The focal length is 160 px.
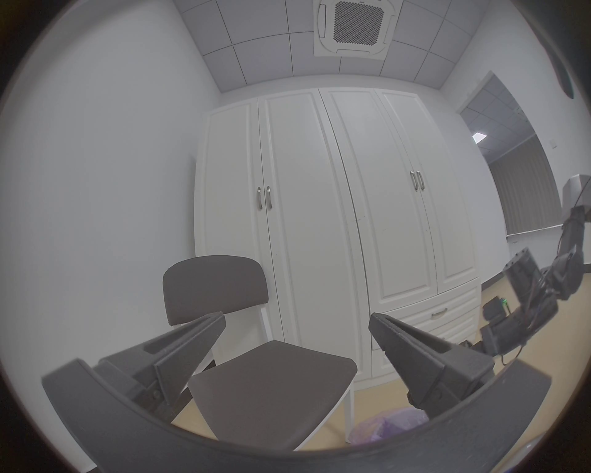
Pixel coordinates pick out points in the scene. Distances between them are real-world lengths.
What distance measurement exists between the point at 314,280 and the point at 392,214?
1.583ft

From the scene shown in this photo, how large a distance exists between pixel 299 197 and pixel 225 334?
74.5 centimetres

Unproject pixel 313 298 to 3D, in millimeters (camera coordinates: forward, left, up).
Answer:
(668, -79, -268)

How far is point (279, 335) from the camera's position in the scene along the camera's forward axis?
65.7 centimetres

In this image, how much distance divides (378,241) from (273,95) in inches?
42.31

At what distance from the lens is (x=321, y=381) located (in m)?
0.311

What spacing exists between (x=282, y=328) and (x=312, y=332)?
137 mm

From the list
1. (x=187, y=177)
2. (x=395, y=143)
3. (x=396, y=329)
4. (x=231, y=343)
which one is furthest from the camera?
(x=187, y=177)

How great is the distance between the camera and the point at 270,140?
0.773 metres

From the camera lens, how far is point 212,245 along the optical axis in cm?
72.5

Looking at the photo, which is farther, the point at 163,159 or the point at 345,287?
the point at 163,159

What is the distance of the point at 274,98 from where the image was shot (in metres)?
0.816

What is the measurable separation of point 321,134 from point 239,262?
0.754 metres

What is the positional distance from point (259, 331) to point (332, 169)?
32.96 inches

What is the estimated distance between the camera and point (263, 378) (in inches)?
13.49

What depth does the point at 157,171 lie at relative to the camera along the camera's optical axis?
714 millimetres

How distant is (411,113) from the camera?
741 mm

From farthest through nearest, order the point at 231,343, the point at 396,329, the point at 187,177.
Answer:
the point at 187,177 → the point at 231,343 → the point at 396,329

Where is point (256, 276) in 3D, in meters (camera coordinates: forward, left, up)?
(0.627, 0.155, -0.159)

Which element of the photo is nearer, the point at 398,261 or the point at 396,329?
the point at 396,329

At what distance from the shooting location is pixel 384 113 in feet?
2.471

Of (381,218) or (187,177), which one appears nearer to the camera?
(381,218)

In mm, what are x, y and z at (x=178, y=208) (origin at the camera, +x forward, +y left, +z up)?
(902, 770, 191)
